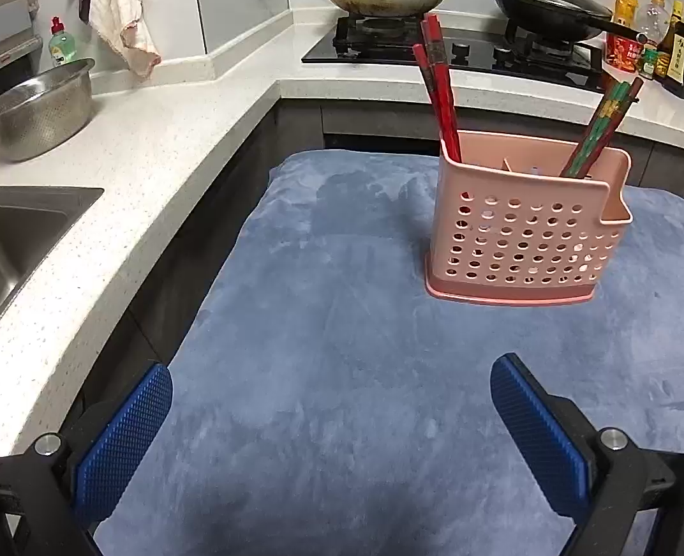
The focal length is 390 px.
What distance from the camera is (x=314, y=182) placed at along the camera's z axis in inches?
19.71

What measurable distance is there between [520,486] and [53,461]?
0.954 ft

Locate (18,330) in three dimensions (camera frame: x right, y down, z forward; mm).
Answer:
(-292, 56, 266)

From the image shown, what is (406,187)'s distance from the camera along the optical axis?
487mm

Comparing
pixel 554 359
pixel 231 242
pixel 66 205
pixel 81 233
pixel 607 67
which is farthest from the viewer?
pixel 607 67

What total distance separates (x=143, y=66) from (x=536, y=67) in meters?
0.84

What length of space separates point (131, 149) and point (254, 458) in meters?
0.45

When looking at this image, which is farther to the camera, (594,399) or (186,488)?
(594,399)

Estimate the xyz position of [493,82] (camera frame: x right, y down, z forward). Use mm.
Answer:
(290, -361, 632)

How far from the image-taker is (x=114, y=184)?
42.3 cm

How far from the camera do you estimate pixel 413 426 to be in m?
0.28

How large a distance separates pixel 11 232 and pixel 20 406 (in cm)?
41.1

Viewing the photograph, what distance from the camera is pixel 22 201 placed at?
1.406ft

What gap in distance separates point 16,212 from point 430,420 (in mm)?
606

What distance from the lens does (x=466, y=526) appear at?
22.8 cm

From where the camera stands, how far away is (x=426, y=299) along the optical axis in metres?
0.37

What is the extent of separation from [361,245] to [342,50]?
56.2cm

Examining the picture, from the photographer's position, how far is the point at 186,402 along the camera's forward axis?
30.2 centimetres

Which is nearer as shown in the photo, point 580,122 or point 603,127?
point 603,127

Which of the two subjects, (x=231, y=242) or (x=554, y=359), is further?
(x=231, y=242)

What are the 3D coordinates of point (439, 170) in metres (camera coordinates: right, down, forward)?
(0.077, -0.083, 0.294)

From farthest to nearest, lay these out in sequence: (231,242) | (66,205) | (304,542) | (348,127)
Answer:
1. (348,127)
2. (231,242)
3. (66,205)
4. (304,542)

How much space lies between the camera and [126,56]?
0.61 m
